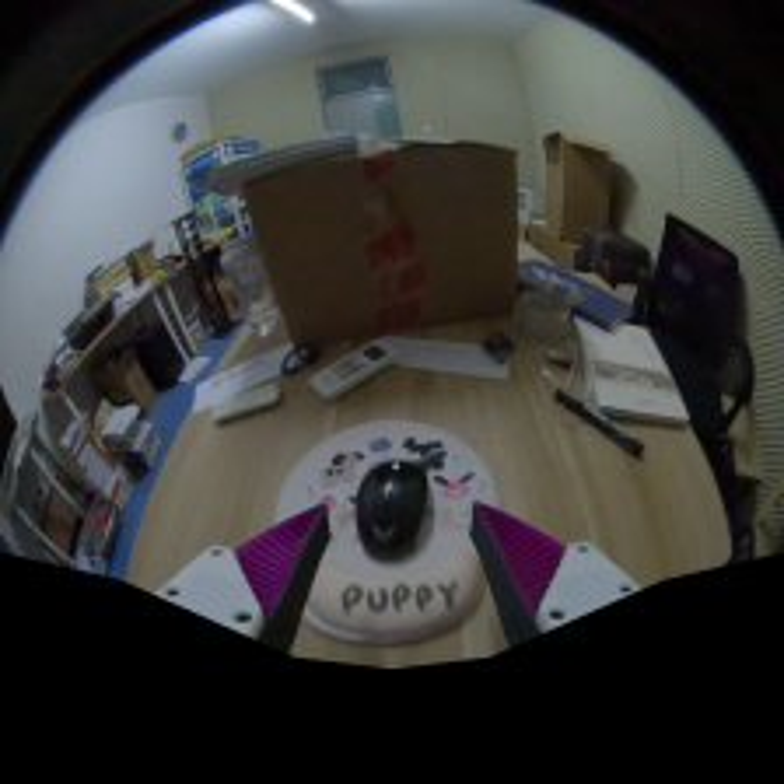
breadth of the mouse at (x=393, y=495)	59 mm
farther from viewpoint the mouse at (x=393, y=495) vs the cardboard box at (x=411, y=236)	The cardboard box
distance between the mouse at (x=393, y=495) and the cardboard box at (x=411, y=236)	360 mm
